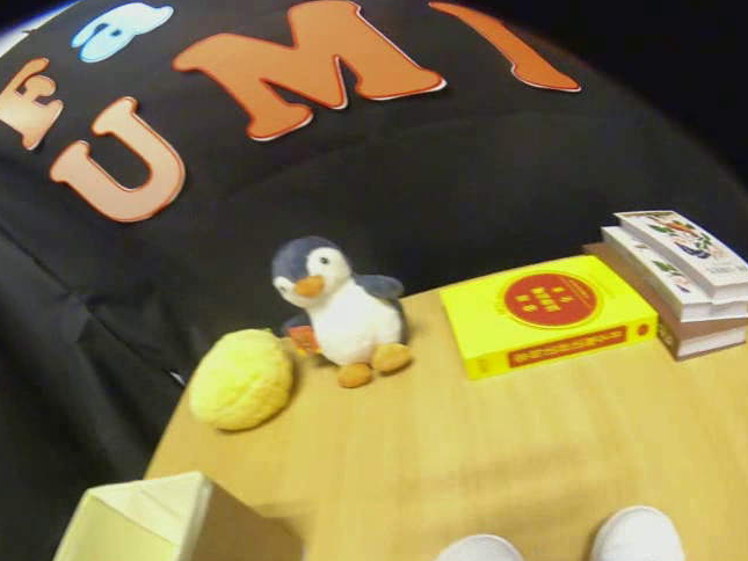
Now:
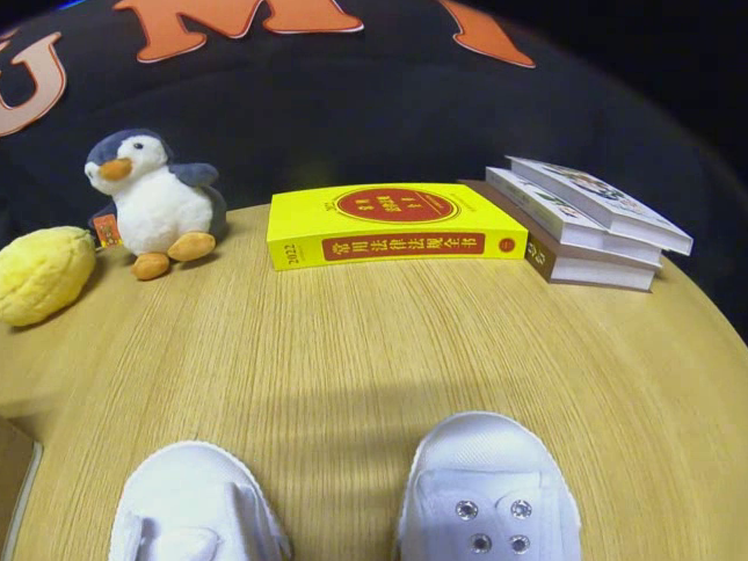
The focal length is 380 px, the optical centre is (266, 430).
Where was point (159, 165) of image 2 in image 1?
[346, 278]
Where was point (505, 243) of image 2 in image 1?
[641, 329]
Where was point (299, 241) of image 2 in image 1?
[489, 356]
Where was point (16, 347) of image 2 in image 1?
[239, 450]
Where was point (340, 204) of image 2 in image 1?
[506, 304]
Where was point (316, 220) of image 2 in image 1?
[495, 330]
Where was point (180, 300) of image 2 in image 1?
[394, 409]
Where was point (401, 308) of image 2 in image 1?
[575, 412]
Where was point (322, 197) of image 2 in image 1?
[487, 294]
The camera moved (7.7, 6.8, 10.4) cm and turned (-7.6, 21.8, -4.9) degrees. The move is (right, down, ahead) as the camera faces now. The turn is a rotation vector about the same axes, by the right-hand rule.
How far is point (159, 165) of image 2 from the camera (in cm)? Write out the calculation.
Match in image 1: (346, 278)
Lens distortion: too large to triangulate
Depth by eye: about 31.5 cm
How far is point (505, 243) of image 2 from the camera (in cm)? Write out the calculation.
Match in image 1: (641, 329)
Lens distortion: too large to triangulate
Depth by eye: about 28.3 cm
